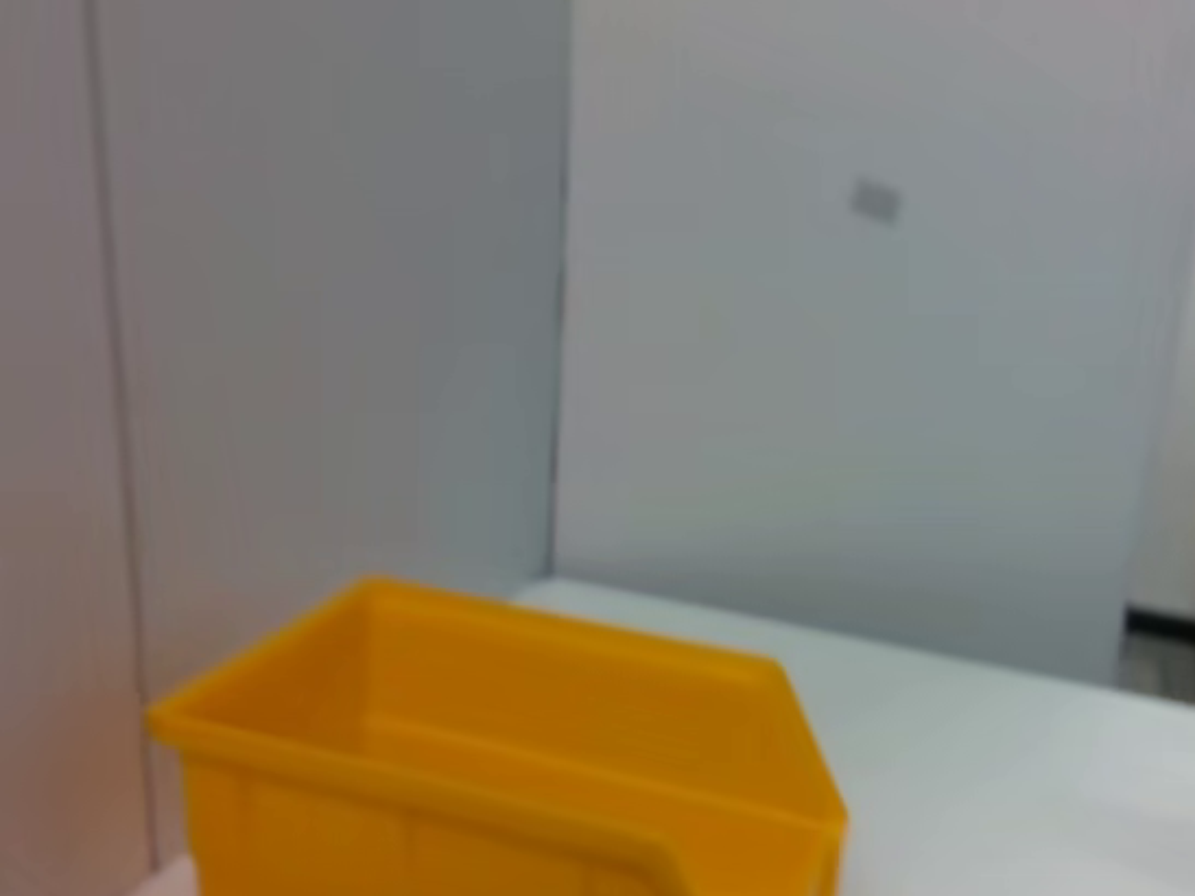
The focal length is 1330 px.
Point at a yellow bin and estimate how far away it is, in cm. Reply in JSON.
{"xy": [590, 840], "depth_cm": 40.8}
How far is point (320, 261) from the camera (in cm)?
60.9
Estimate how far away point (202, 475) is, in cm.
55.4
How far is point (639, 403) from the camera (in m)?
0.901
